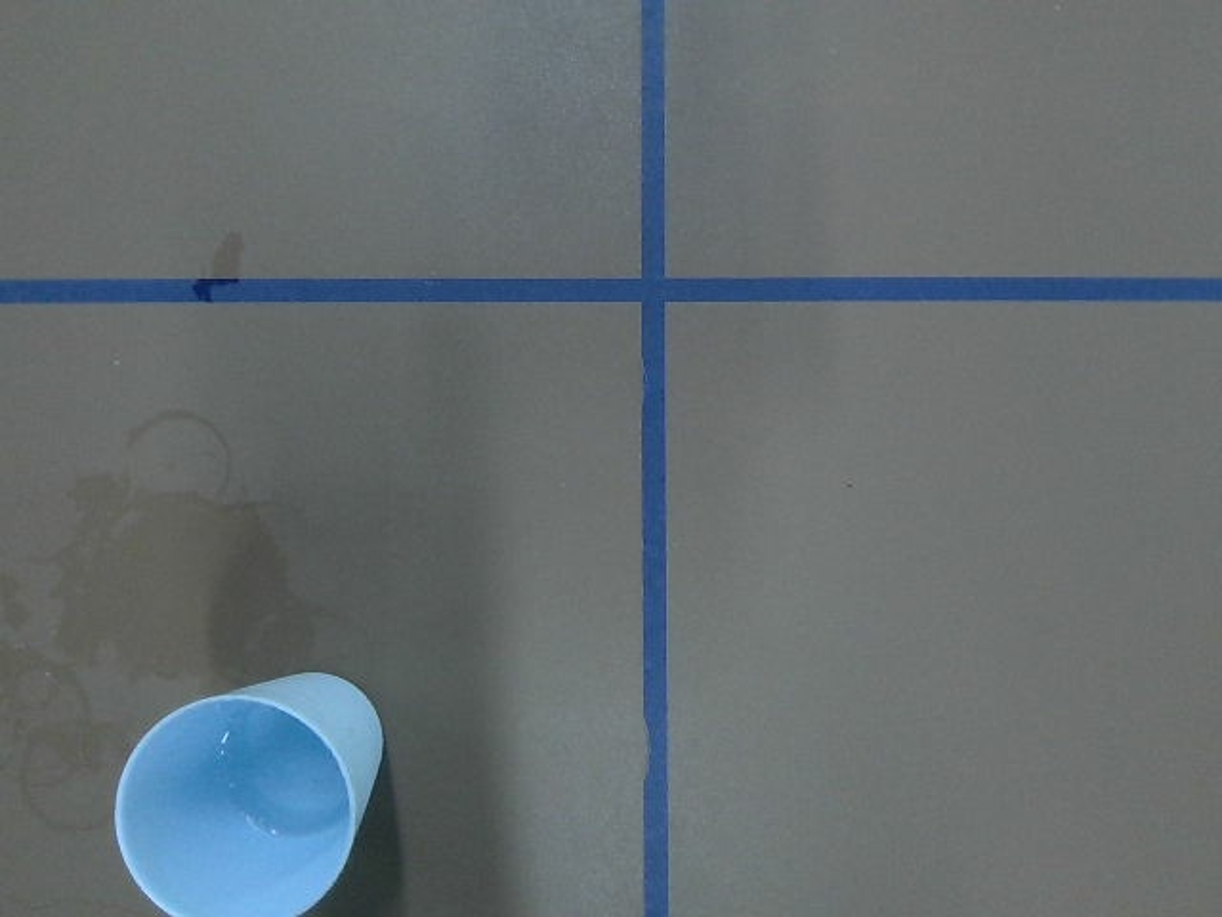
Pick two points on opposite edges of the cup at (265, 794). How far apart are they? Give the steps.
Actual span ~ 8.0 cm
Endpoints: (117, 794), (369, 794)
Span in pixels = 369 - 117 = 252 px
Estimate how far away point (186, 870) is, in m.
0.300
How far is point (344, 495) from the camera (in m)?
0.368
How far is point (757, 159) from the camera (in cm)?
37.4
